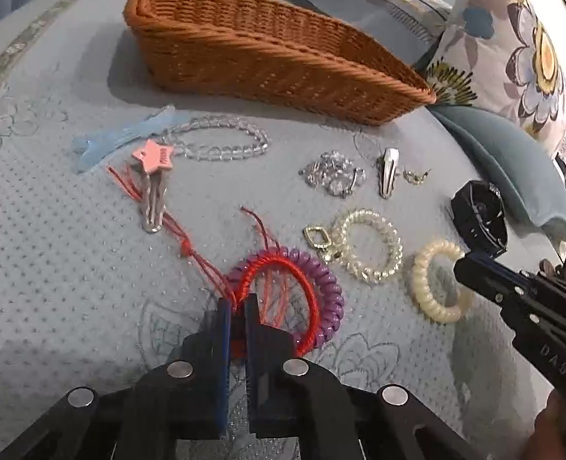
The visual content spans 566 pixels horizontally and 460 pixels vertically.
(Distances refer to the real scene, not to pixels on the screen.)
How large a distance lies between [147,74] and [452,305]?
0.29 m

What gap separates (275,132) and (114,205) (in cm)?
13.4

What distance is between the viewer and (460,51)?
16.95 inches

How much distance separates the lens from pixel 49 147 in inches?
5.86

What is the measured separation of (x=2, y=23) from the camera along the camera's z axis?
0.26 metres

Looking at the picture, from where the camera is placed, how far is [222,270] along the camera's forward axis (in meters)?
0.14

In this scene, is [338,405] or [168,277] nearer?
[338,405]

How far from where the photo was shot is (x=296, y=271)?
151mm

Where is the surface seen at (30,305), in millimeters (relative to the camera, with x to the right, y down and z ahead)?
(-103, 32, 98)

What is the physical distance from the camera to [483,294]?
16.7 centimetres

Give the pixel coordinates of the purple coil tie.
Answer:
(324, 293)

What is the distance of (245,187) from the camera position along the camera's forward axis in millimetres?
184

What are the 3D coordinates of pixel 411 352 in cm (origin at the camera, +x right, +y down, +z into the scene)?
(7.4, 6.7, 15.9)

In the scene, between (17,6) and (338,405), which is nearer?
(338,405)

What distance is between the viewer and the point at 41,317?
9.8 centimetres

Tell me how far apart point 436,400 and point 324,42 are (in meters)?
0.40

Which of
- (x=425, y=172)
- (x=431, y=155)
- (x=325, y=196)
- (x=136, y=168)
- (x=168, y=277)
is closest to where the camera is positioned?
(x=168, y=277)

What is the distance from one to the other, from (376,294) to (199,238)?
10.2 centimetres
